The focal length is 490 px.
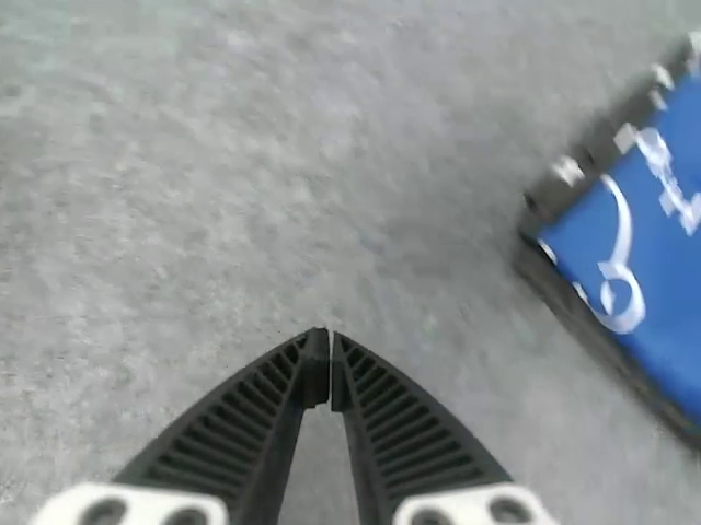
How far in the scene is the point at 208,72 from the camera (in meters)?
0.235

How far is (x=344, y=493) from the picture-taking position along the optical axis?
228 mm

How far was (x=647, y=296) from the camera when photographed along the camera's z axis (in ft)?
0.745

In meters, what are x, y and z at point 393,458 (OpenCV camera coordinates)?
(0.006, 0.035, 0.089)

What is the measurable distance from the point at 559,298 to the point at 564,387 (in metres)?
0.045

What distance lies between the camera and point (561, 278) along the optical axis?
23.7 cm

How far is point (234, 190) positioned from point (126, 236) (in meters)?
0.053

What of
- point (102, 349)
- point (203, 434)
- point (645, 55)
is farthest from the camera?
point (645, 55)

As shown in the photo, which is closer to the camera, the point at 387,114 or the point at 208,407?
the point at 208,407

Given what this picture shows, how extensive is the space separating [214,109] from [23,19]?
97mm

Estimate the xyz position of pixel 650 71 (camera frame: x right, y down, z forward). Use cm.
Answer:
(15.4, -10.2, 26.3)

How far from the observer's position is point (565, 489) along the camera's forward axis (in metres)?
0.241

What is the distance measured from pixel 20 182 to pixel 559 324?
0.858 ft

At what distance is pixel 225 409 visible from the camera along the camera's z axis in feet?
0.323

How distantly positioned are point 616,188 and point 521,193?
0.042 metres

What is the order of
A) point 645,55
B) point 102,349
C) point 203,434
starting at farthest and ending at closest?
1. point 645,55
2. point 102,349
3. point 203,434

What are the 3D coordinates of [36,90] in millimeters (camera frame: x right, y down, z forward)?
(-148, -79, 225)

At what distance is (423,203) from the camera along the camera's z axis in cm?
24.4

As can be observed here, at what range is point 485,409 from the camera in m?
0.239

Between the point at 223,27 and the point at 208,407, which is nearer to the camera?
the point at 208,407

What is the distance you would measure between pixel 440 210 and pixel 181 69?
0.141 metres

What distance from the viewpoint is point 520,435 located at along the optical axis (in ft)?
0.787

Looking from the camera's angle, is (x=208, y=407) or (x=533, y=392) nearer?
(x=208, y=407)
